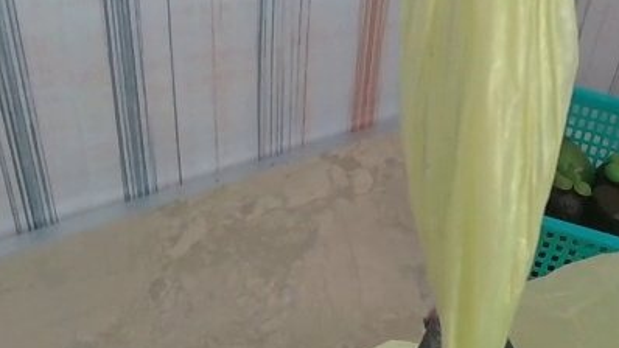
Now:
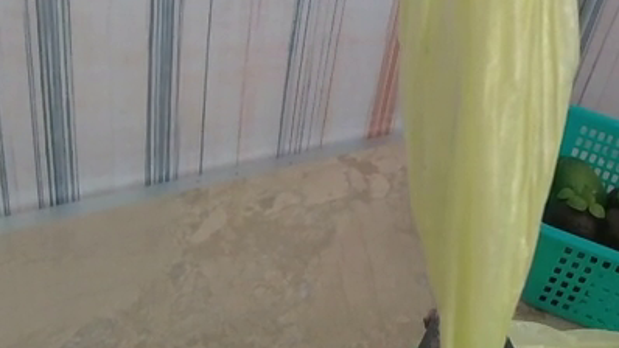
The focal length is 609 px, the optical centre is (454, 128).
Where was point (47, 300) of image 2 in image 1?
[25, 329]
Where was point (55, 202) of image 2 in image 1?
[33, 227]
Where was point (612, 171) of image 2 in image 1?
[599, 146]
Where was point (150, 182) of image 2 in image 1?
[129, 197]
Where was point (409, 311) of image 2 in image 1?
[396, 308]
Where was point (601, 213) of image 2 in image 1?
[587, 191]
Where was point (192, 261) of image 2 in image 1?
[172, 276]
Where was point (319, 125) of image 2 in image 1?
[299, 123]
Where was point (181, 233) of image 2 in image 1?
[160, 248]
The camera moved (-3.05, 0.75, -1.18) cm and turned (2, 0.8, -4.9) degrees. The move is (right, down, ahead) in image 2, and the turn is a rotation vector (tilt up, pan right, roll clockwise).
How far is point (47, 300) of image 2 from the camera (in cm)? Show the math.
Match in image 1: (25, 329)
Lens distortion: too large to triangulate
Depth by eye ≈ 41.9 cm
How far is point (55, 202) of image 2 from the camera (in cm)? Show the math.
Match in image 1: (33, 227)
Lens distortion: small
Without the rotation = (33, 227) rotated by (-2, -0.8, 4.9) degrees = (10, 213)
Shift in x = 10 - 55 = -45 px
Pixels from centre = 10 - 454 = -444 px
Depth = (focal length · move right - pixels from centre · move ahead) / shift = (609 · (-3.05) - (-444) · (-1.18)) / (-45) = (-1857.45 - 523.92) / (-45) = -2381.37 / (-45) = 52.9 cm
